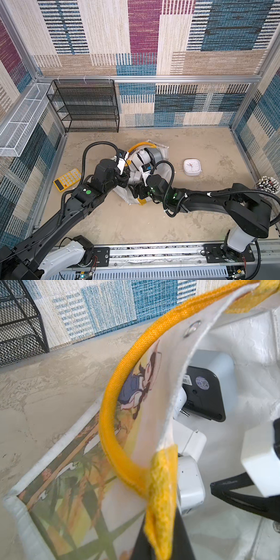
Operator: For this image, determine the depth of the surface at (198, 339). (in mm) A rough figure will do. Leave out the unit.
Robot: 85
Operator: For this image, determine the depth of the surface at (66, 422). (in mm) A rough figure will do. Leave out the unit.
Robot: 394
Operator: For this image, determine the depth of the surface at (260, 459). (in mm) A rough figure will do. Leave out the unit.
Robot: 94
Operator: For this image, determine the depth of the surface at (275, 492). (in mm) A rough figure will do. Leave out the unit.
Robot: 93
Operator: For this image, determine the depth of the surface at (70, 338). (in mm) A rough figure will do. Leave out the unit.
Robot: 515
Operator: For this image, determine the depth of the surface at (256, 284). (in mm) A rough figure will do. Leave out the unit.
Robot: 82
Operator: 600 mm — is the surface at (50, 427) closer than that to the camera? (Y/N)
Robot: Y
